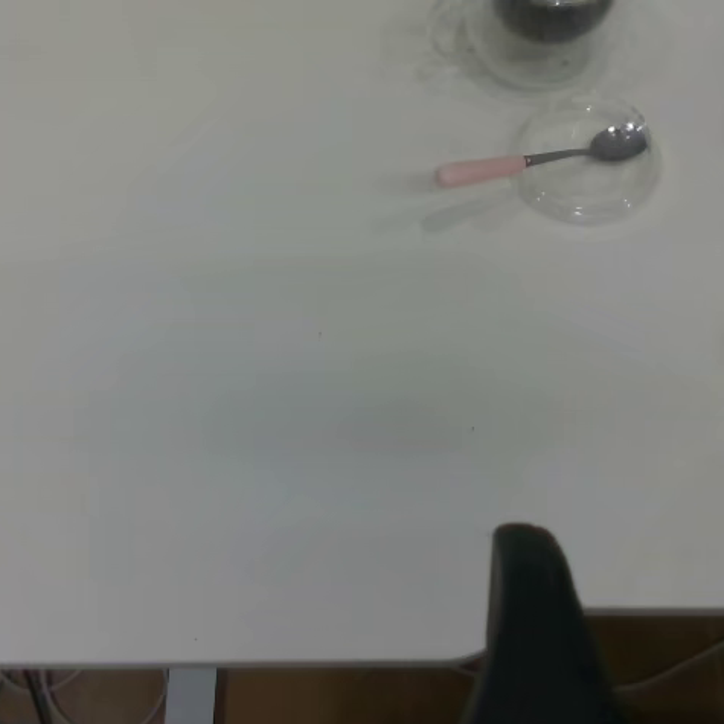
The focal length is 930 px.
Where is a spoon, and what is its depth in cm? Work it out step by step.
Position in the image: (483, 171)
Opposite edges: (439, 184), (647, 137)
Size in the image = sqrt((647 - 439)^2 + (184 - 137)^2) = 213 px
Real size ≈ 13.1 cm
Depth = focal length * real size / size in the image = 930 * 13.1 / 213 = 57.2 cm
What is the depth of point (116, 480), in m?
0.491
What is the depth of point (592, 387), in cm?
50.7
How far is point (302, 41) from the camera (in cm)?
61.3
